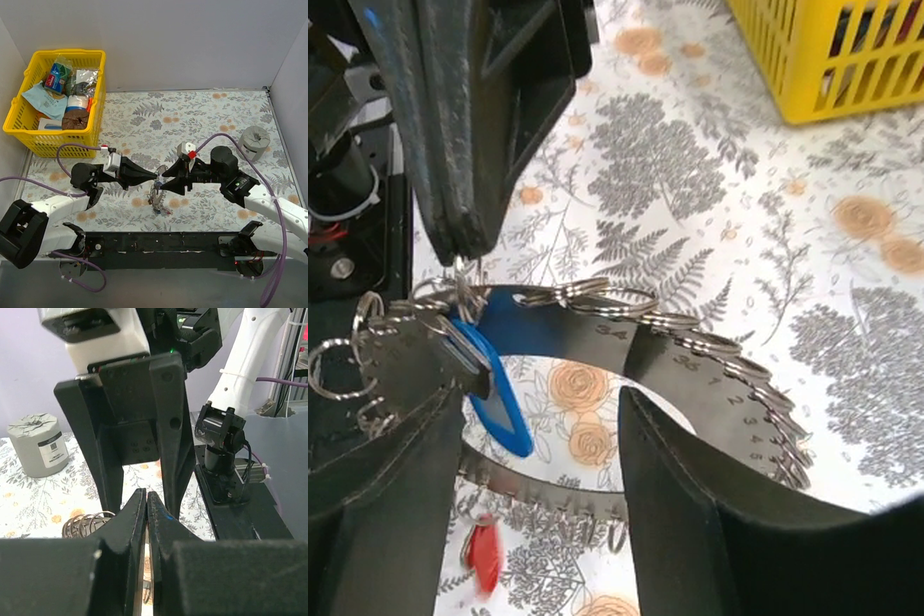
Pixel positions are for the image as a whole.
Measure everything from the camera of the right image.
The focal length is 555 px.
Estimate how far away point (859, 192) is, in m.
0.403
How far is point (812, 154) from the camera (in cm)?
42.8
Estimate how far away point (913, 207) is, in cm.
39.0
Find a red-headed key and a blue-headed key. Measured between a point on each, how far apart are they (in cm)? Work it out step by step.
Red-headed key: at (483, 549), depth ≈ 31.8 cm
Blue-headed key: at (496, 396), depth ≈ 15.5 cm
Difference in the image plane ≈ 11.1 cm
Depth difference = 31.8 - 15.5 = 16.3 cm
Distance = sqrt(difference in the image plane^2 + depth difference^2) = sqrt(11.1^2 + 16.3^2) = 19.7 cm
